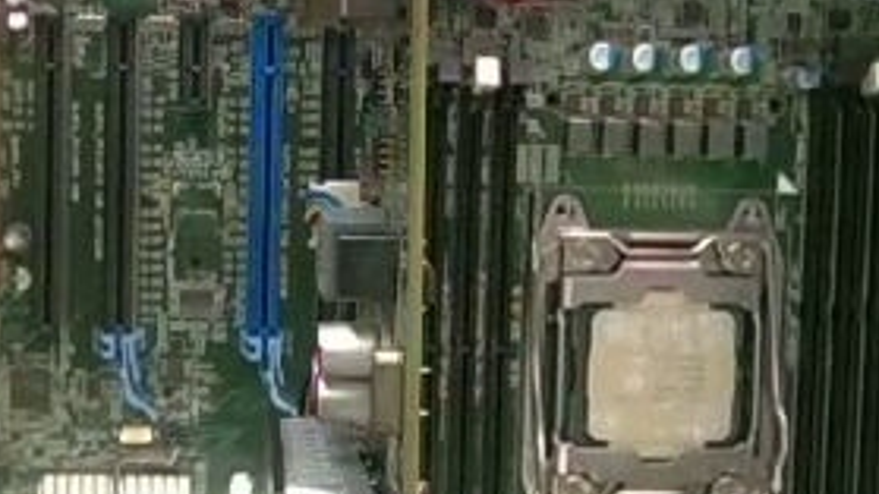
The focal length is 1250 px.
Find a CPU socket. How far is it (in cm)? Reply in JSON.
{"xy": [653, 369], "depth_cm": 35.8}
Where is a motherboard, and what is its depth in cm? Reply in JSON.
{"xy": [143, 171], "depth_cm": 35.6}
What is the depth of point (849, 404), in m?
0.36
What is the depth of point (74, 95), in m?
0.35
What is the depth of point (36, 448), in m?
0.36
